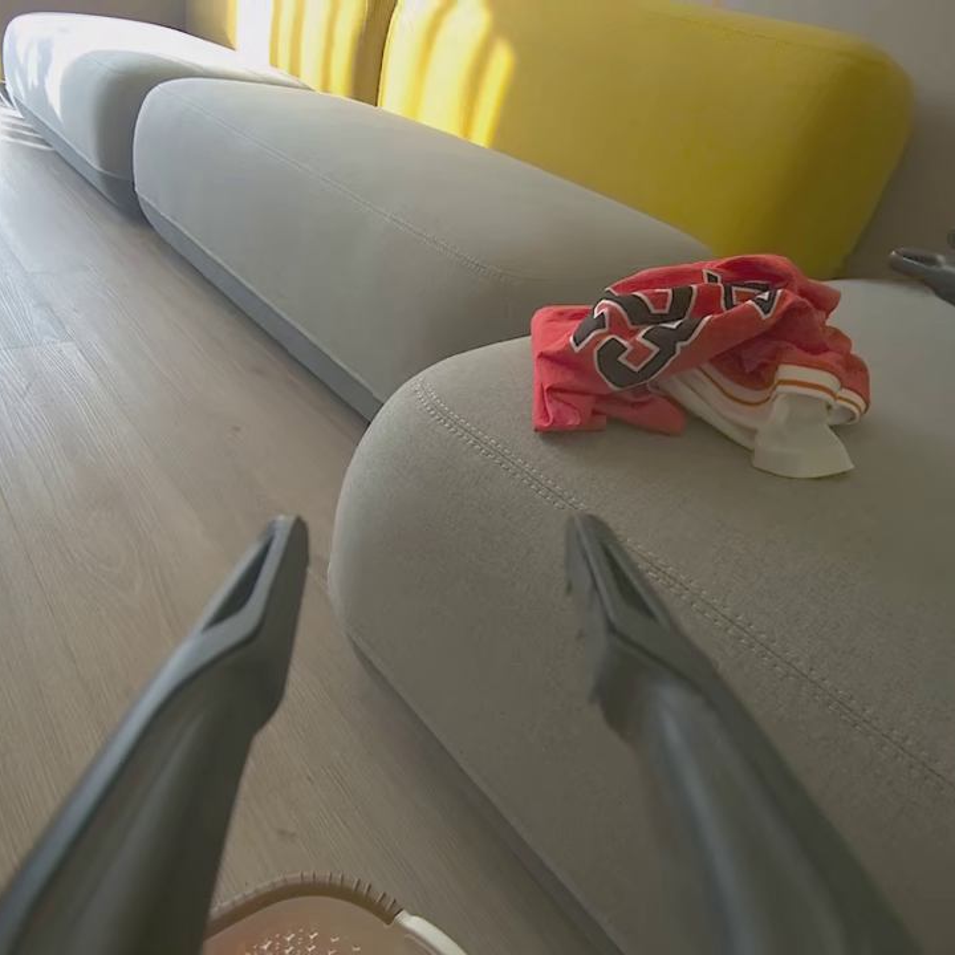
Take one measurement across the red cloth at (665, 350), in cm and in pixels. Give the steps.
Real span ≈ 17.6 cm
Edge pixels: (534, 372), (827, 324)
Span in the image = √((827 - 534)² + (372 - 324)²) = 297 px
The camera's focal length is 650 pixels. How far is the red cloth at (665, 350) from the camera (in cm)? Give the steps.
Depth = focal length × real span / span in the image = 650 × 17.6 / 297 = 38.5 cm
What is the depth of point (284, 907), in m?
0.358
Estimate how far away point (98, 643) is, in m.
0.625
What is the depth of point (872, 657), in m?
0.313
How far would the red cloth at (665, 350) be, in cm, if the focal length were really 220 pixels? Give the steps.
Depth = focal length × real span / span in the image = 220 × 17.6 / 297 = 13.0 cm
